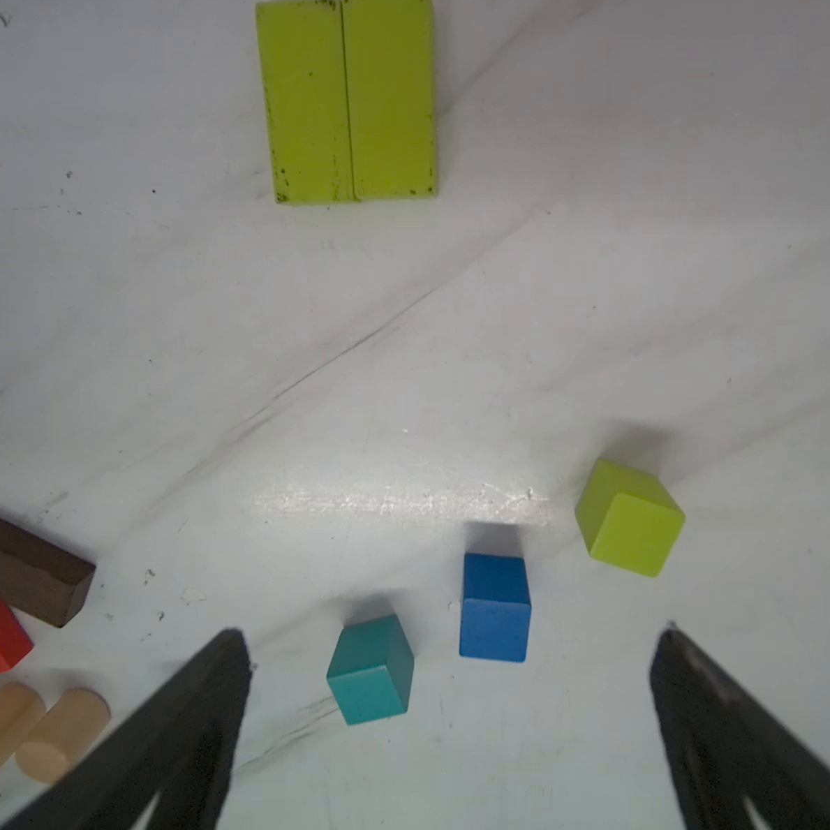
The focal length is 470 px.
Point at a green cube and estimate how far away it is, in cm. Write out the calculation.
Pixel: (387, 19)
Opposite edges: (346, 96), (434, 94)
Size in the image = sqrt((434 - 346)**2 + (96 - 94)**2) = 88 px
Actual size ~ 3.1 cm
Depth = focal length * actual size / size in the image = 470 * 3.1 / 88 = 16.6 cm
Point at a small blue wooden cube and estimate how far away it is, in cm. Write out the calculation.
Pixel: (493, 627)
Opposite edges: (462, 605), (530, 609)
Size in the image = sqrt((530 - 462)**2 + (609 - 605)**2) = 68 px
Actual size ~ 2.9 cm
Depth = focal length * actual size / size in the image = 470 * 2.9 / 68 = 20.0 cm
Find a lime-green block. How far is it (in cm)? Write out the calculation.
Pixel: (628, 514)
Opposite edges: (610, 563), (647, 473)
Size in the image = sqrt((647 - 610)**2 + (563 - 473)**2) = 97 px
Actual size ~ 4.0 cm
Depth = focal length * actual size / size in the image = 470 * 4.0 / 97 = 19.4 cm
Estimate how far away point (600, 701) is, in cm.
25.0
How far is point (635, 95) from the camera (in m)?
0.172
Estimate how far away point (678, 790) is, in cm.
8.5
